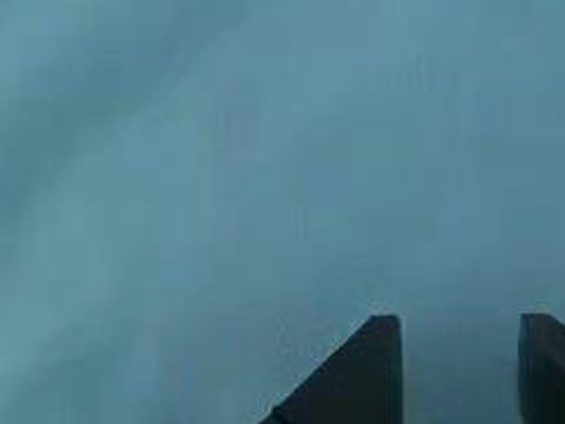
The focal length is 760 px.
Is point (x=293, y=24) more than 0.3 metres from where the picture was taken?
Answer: no
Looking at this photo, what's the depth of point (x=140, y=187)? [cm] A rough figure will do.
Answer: 14 centimetres
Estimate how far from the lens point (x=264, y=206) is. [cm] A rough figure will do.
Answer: 13 centimetres
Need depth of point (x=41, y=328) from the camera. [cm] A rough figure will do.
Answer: 13 centimetres
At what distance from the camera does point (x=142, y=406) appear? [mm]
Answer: 126 millimetres
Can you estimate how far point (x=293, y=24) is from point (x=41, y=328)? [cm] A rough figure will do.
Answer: 7 centimetres
